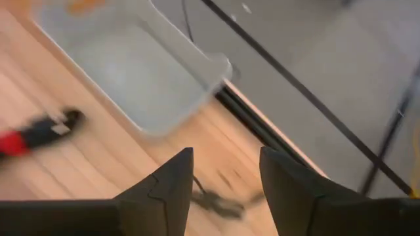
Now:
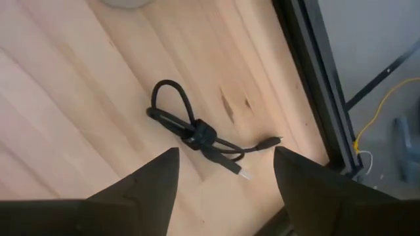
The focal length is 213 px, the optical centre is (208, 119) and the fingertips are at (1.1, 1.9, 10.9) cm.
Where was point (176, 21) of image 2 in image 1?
[183, 142]
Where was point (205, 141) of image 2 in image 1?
[213, 201]
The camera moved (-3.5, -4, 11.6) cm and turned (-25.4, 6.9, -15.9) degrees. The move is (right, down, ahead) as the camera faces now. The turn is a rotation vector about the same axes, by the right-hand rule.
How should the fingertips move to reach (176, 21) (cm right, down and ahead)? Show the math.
Match in image 1: (183, 142)
Lens distortion: small, but there's too little parallax to triangulate reliably
Estimated depth ~ 15.1 cm
Right of the camera = (x - centre x) * depth / focal length = (176 - 208) * 15.1 / 213 = -2.3 cm
Down from the camera = (y - centre y) * depth / focal length = (21 - 119) * 15.1 / 213 = -6.9 cm
From the fingertips = (right, down, depth) - fingertips = (-2.3, -6.9, 15.1) - (1.1, 1.9, 10.9) = (-3.4, -8.8, 4.2) cm
Between the fingers? no
